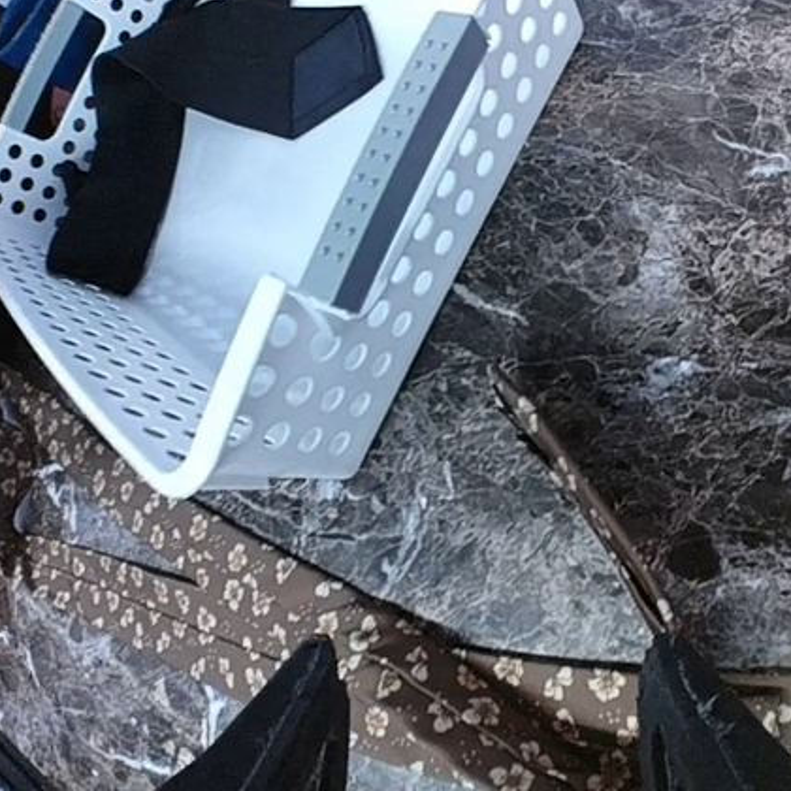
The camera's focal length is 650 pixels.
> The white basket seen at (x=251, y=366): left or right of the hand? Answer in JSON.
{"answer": "left"}
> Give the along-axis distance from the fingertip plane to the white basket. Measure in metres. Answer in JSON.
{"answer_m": 0.068}
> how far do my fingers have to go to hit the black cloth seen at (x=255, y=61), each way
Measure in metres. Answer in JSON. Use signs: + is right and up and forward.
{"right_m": -0.121, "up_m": 0.089, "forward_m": 0.262}
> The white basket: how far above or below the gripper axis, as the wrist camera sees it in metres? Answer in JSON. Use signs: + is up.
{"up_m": 0.018}
